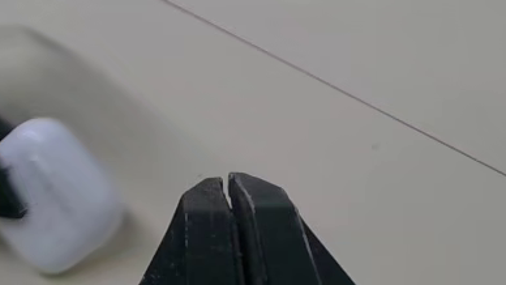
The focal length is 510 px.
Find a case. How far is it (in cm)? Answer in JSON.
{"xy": [56, 196], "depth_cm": 18.6}
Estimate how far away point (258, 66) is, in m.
0.29
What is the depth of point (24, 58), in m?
0.30
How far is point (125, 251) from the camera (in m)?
0.20
